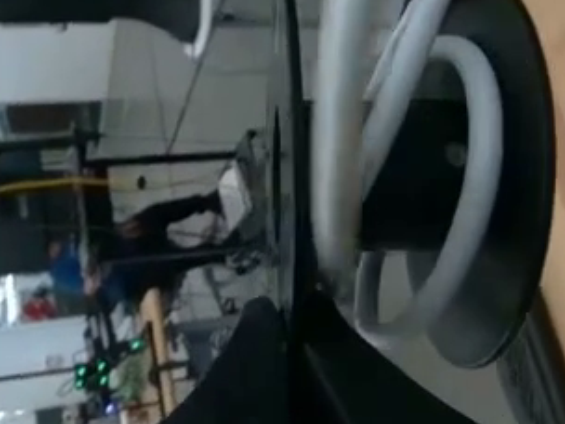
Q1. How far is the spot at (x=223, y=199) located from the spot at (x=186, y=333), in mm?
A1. 819

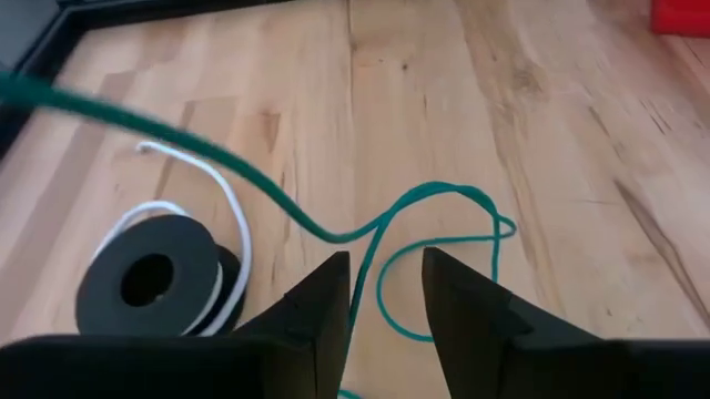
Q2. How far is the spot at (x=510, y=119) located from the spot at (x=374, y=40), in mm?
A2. 129

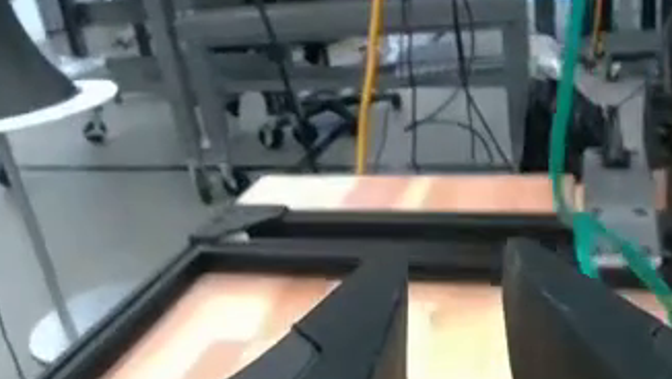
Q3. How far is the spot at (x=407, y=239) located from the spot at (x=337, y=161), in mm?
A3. 2196

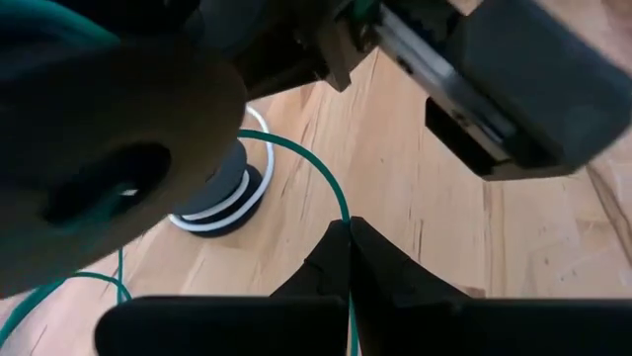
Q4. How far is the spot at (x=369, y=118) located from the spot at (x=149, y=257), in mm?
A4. 194

